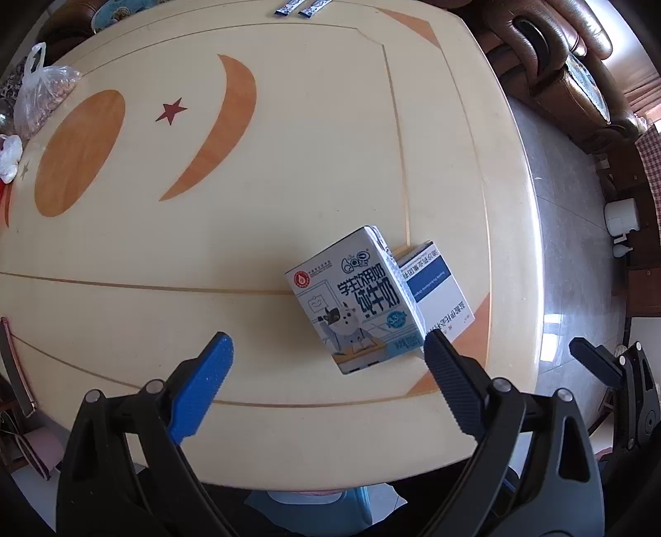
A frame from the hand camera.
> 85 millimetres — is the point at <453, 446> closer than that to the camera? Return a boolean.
false
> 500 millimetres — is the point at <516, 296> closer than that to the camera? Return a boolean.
true
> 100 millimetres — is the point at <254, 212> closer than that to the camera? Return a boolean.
false
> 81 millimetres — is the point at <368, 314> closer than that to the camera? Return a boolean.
false
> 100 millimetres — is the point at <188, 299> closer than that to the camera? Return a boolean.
false
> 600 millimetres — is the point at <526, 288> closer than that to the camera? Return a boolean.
true
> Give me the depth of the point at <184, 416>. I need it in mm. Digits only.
61
